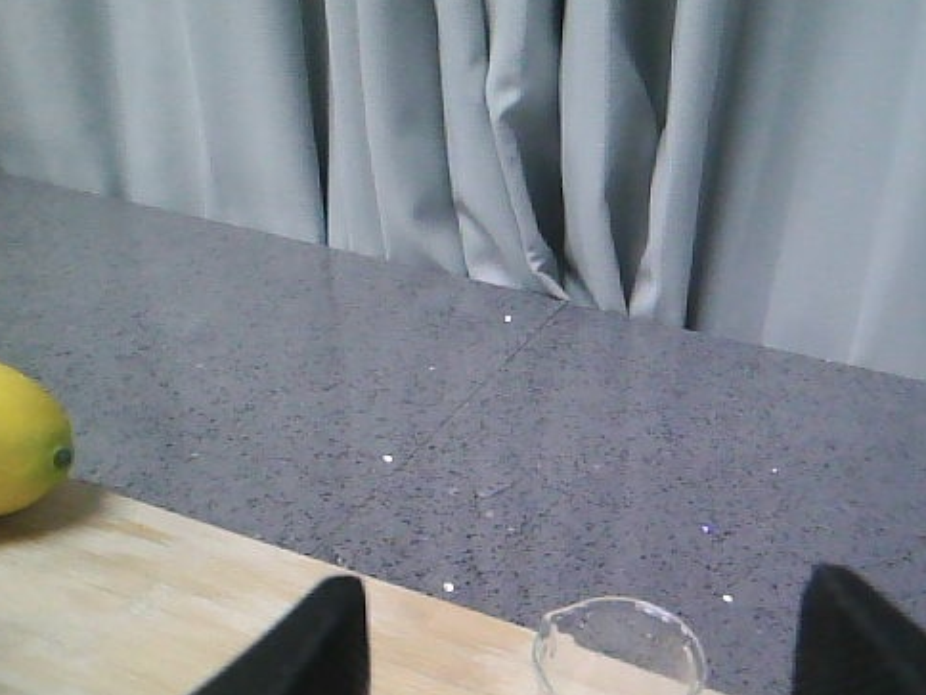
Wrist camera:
How much further along its pointing direction must the tool tip go to reach the level of the lemon in mm? ~233mm
In which lateral direction, left or right, does the lemon sit relative to the gripper? Left
